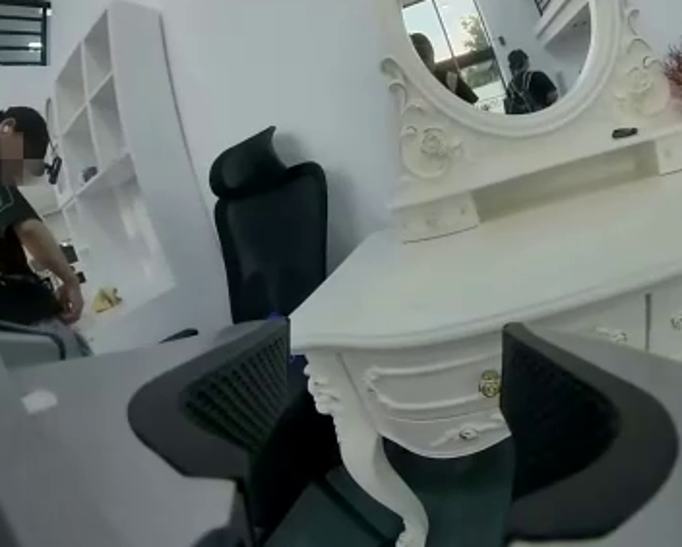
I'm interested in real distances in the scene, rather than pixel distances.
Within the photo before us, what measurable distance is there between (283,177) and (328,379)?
55.4 cm

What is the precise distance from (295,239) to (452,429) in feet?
1.930

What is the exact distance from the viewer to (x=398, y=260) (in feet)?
1.782

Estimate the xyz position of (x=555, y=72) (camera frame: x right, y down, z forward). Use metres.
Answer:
(0.470, -0.421, 0.430)

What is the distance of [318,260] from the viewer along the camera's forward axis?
771mm

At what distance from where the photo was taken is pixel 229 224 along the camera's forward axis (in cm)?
98.0

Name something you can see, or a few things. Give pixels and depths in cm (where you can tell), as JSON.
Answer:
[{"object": "oval mirror", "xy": [496, 12]}, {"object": "small gold knob", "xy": [491, 385], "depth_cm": 33.0}]

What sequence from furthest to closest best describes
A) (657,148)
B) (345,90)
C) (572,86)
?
(345,90), (572,86), (657,148)

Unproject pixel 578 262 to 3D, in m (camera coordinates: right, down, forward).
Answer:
(0.287, 0.004, 0.293)

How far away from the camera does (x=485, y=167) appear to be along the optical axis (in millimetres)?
554

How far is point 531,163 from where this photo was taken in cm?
46.2

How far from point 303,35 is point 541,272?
0.844 m

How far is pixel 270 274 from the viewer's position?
0.883 m

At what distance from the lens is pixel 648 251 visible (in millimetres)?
234

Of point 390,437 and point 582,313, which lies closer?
point 582,313

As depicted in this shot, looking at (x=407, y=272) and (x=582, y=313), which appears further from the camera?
(x=407, y=272)

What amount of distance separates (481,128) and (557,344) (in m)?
0.600

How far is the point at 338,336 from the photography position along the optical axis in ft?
1.292
